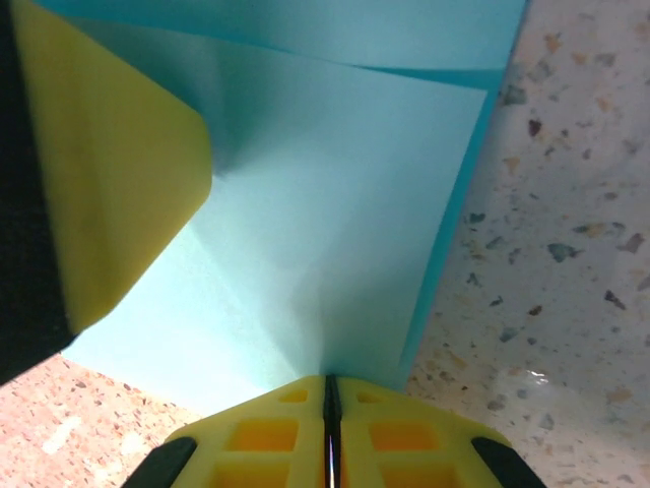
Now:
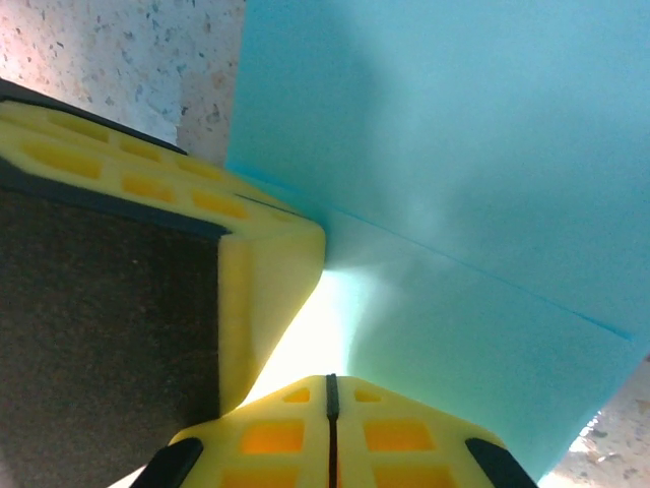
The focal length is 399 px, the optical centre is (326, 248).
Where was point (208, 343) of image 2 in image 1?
moved
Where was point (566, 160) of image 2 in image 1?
out of view
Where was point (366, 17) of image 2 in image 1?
out of view
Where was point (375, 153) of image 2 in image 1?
out of view
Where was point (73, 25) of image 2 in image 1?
out of view
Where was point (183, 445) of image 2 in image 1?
on the gripper
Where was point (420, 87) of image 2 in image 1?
out of view
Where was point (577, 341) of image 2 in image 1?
[433, 105]
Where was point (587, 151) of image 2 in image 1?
out of view
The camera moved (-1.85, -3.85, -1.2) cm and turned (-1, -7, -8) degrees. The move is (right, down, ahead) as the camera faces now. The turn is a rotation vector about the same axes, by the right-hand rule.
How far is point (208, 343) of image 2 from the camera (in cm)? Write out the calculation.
Same point in image 1: it moved, so can't triangulate
Estimated depth ≈ 6.0 cm
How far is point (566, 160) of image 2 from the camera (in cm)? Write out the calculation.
Same point in image 1: out of view, so can't triangulate
Estimated depth ≈ 6.5 cm
